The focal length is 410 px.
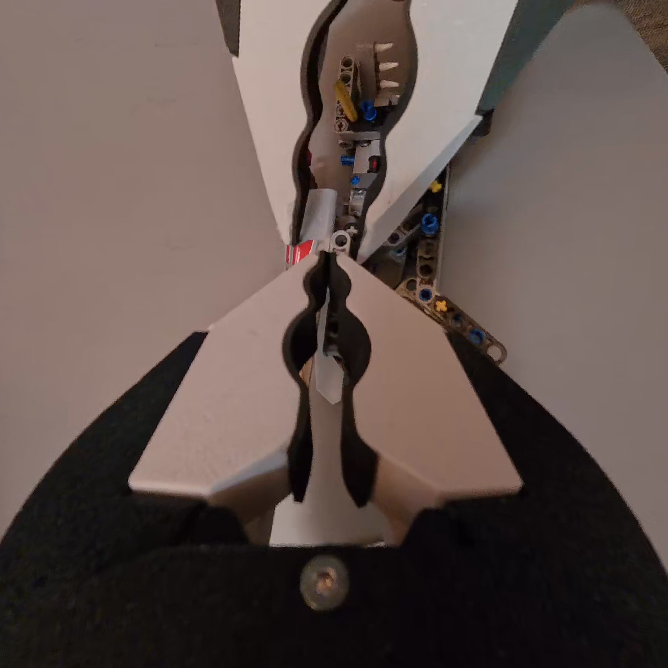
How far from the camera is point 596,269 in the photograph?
201mm

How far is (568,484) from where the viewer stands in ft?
0.223

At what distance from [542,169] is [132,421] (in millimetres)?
224

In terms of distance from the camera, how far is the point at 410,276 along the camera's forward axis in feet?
0.531

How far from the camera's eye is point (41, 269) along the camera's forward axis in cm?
21.8

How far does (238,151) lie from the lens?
22.3 cm

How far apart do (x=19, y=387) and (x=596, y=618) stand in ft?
0.812

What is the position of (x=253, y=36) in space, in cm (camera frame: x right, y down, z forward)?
(-2.2, -8.0, 10.3)

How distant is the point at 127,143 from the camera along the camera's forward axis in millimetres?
228

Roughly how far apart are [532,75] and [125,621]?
0.921ft

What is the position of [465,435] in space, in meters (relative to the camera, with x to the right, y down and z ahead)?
(0.023, 0.017, 0.075)

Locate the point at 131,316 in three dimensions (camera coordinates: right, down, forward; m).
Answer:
(-0.105, -0.011, 0.212)

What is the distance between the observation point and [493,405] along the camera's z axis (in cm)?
8.1

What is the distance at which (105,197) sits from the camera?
0.223 m

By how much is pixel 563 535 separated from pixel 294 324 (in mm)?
65

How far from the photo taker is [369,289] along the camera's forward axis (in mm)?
113
